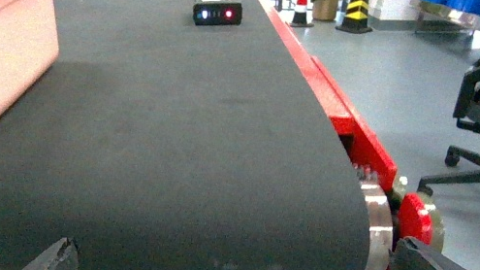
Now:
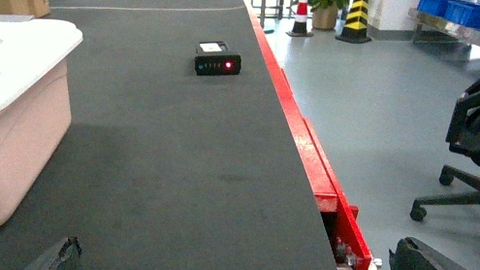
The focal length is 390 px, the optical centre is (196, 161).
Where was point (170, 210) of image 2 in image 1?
[164, 127]
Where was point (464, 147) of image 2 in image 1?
[473, 121]
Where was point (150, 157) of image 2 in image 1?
[143, 86]
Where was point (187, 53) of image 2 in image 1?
[185, 10]
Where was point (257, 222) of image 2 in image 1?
[263, 138]
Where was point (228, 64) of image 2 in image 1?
[228, 13]
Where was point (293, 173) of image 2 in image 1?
[302, 98]
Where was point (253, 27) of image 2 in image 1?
out of view
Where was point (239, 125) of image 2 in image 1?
[240, 62]
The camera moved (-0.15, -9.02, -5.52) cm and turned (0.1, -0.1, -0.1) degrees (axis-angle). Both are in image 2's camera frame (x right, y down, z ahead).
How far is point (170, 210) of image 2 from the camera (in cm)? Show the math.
Same point in image 1: (164, 127)
Lens distortion: small
With the camera's turn undone = (164, 127) rotated by (-0.1, 0.1, 0.1) degrees = (165, 128)
Shift in y = 128 - 210 = -82 px
Pixels from centre = 128 - 161 = -33 px
Depth = (focal length * move down - pixels from centre * move ahead) / shift = (390 * (-9.02) - (-33) * (-5.52)) / (-82) = (-3517.8 - 182.16) / (-82) = -3699.96 / (-82) = 45.1 cm
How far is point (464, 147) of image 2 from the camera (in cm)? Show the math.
Same point in image 1: (473, 121)
Lens distortion: small
With the camera's turn undone = (473, 121) rotated by (-0.1, 0.1, 0.1) degrees = (474, 122)
Shift in y = 122 - 147 = -25 px
Pixels from centre = 122 - 161 = -39 px
Depth = (focal length * move down - pixels from centre * move ahead) / shift = (390 * (-9.02) - (-39) * (-5.52)) / (-25) = (-3517.8 - 215.28) / (-25) = -3733.08 / (-25) = 149.3 cm
